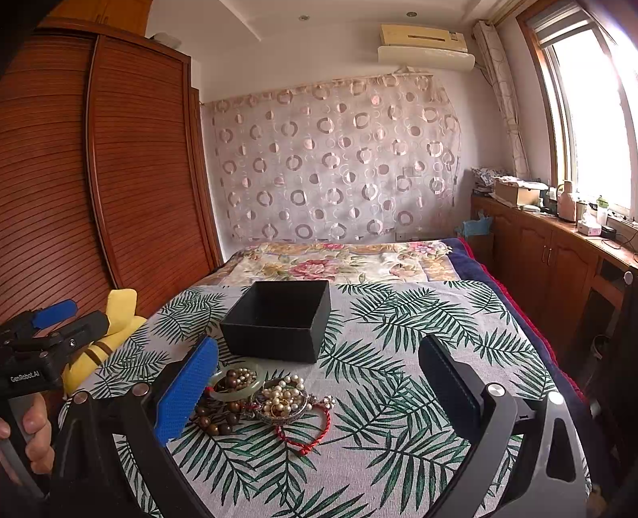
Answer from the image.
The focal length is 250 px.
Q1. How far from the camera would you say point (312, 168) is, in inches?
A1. That's 82.1 in.

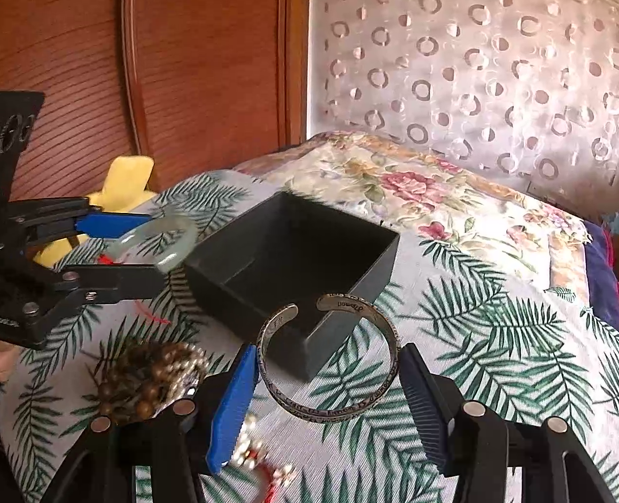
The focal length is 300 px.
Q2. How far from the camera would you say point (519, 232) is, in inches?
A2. That's 33.1 in.

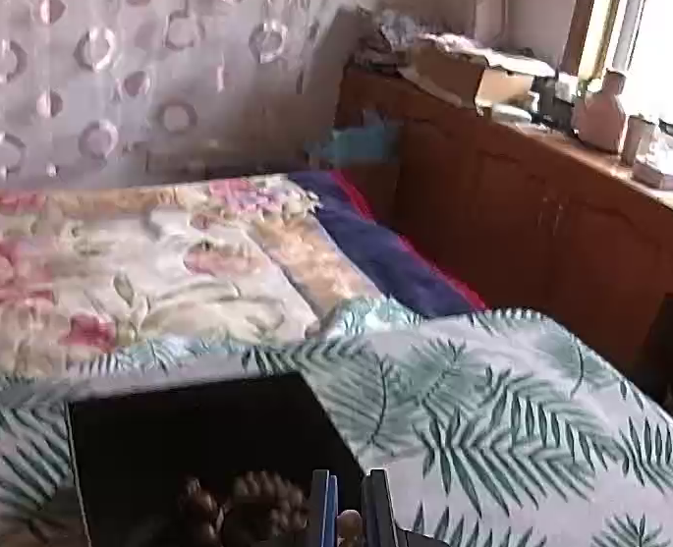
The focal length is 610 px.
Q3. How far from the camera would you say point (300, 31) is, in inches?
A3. That's 83.7 in.

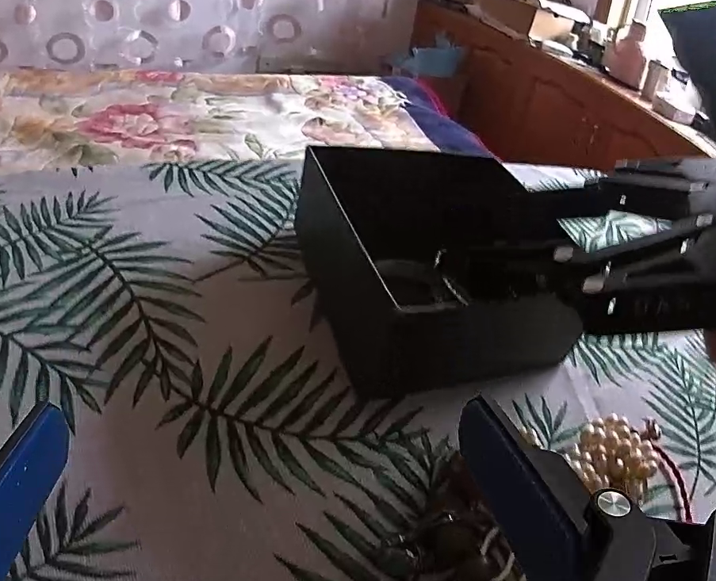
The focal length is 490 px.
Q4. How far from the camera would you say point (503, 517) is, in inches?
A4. That's 3.5 in.

